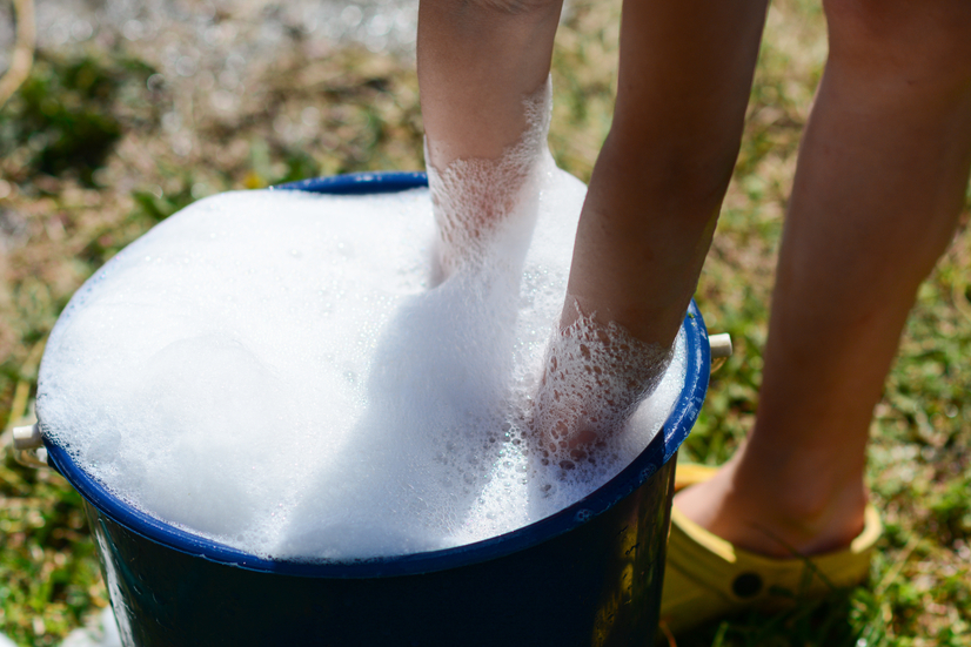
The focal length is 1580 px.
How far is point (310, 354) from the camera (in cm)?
77.6
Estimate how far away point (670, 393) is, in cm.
75.1
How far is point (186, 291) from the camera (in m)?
0.793
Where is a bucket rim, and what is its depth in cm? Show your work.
Pixel: (434, 557)
Edge pixels: (91, 505), (697, 411)
Apparent span = √((697 - 91)² + (505 - 411)²) = 613 px
Physical span ≈ 26.5 cm
Distance from the camera = focal length × physical span / apparent span = 1580 × 26.5 / 613 = 68.3 cm
